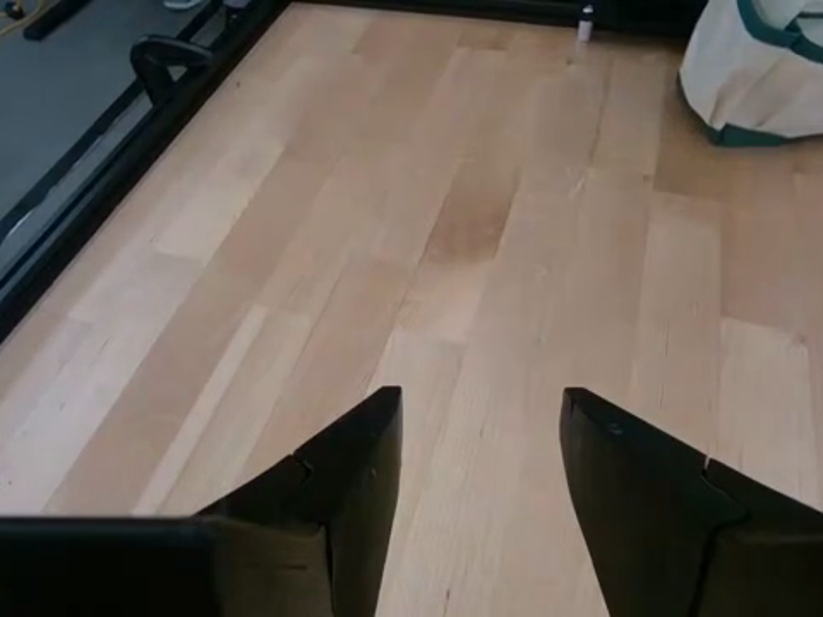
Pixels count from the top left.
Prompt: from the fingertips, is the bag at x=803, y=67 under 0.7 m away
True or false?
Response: True

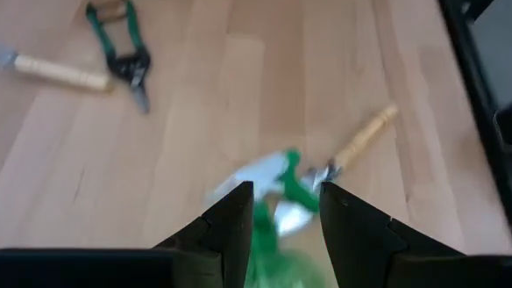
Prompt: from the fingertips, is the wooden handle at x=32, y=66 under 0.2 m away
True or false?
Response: False

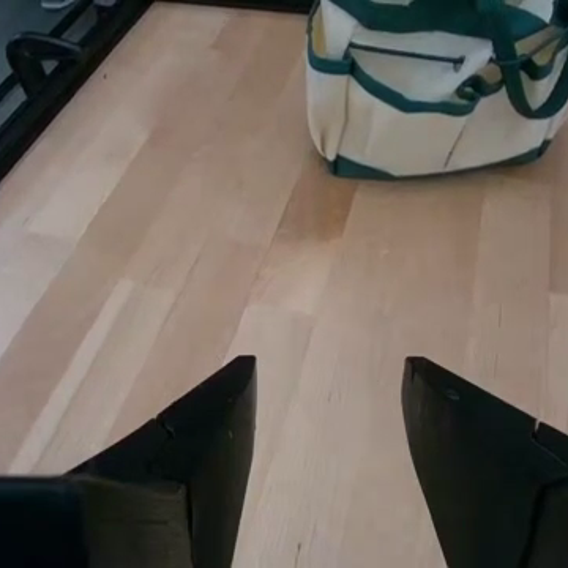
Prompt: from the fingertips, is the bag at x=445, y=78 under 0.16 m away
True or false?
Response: False

